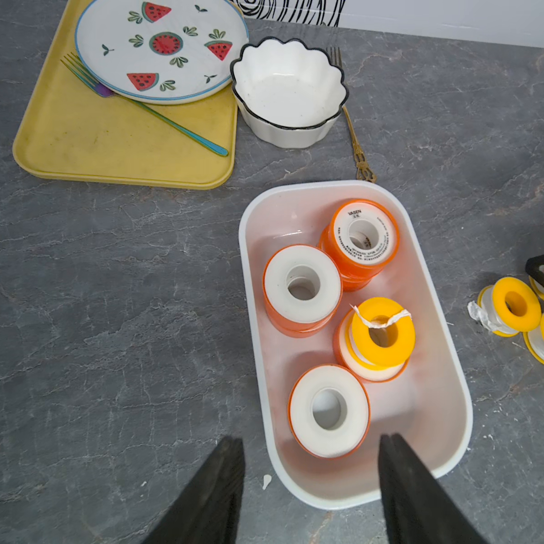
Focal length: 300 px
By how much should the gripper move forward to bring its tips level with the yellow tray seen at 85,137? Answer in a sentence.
Along the gripper's pointing direction, the yellow tray lies ahead of the fingertips by 30.9 cm.
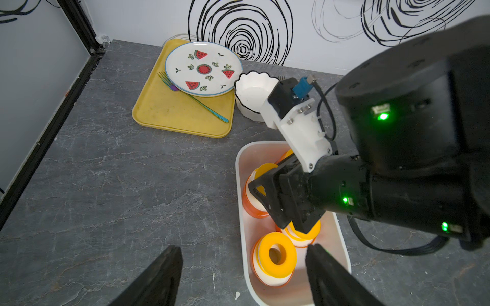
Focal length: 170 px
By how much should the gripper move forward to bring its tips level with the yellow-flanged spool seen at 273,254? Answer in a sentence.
Along the gripper's pointing direction, the yellow-flanged spool seen at 273,254 lies ahead of the fingertips by 11.6 cm.
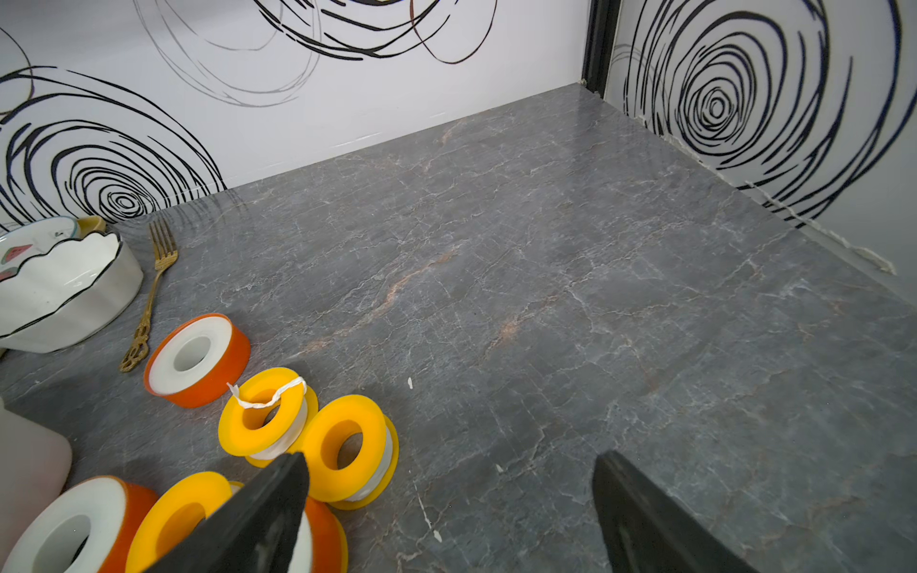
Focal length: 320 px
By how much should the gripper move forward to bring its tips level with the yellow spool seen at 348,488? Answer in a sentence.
Along the gripper's pointing direction, the yellow spool seen at 348,488 lies ahead of the fingertips by 5.1 cm.
